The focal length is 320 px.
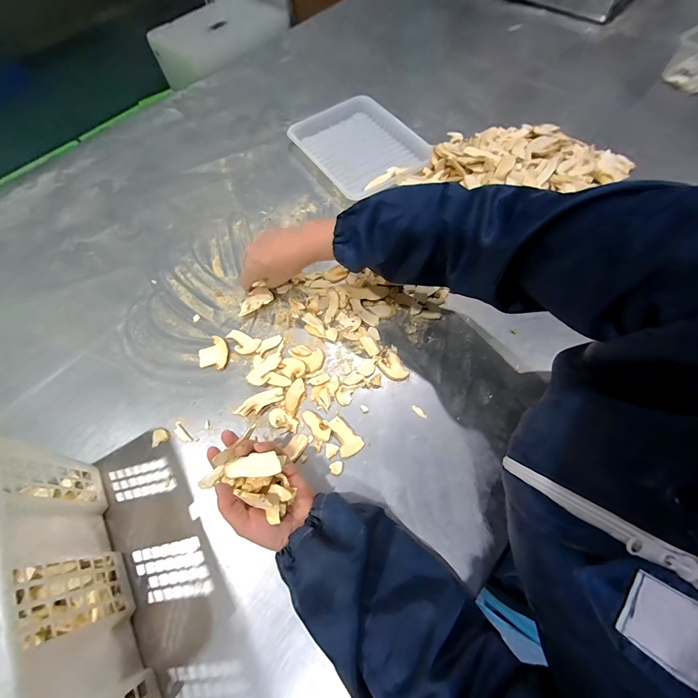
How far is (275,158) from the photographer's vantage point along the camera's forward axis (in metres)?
0.663

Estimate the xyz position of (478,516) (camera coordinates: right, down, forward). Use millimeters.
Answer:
(149, 192, 363)

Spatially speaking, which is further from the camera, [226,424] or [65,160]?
[65,160]

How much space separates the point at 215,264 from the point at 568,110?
0.867 m

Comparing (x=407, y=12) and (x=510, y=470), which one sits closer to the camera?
(x=510, y=470)

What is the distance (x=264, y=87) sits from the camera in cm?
77.3

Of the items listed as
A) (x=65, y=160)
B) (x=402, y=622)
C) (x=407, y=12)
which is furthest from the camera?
(x=407, y=12)

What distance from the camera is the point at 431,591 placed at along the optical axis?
30.6cm

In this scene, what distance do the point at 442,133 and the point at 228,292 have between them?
563 mm

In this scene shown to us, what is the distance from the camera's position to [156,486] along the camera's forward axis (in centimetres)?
38.9

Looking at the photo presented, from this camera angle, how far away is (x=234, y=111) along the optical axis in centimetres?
71.2

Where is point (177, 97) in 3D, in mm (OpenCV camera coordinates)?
(-426, -623, 786)

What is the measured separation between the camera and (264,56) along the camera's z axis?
2.773 ft

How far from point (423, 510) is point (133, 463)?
0.364 metres

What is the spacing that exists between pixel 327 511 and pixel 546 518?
0.193 m

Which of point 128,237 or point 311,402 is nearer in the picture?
point 311,402

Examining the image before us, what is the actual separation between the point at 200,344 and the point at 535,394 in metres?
0.473

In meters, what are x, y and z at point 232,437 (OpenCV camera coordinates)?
(-0.126, 0.095, 0.342)

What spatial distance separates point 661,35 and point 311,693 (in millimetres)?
1491

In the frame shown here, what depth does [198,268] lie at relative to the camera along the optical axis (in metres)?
0.532

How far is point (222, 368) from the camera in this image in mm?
452

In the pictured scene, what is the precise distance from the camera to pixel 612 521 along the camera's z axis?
189 mm

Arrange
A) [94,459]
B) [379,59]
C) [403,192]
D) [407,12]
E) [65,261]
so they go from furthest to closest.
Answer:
1. [407,12]
2. [379,59]
3. [65,261]
4. [94,459]
5. [403,192]
